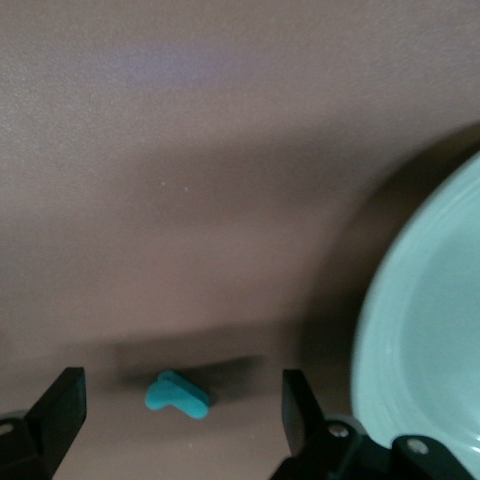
wrist cam: the mint green plate at (442, 362) above or below the jaws' center line, how far
Use centimetres.

Nudge it 0.8 cm up.

Lateral shift needed to align the end effector with the mint green plate at (442, 362) in centimetres?

10.8 cm to the right, approximately.

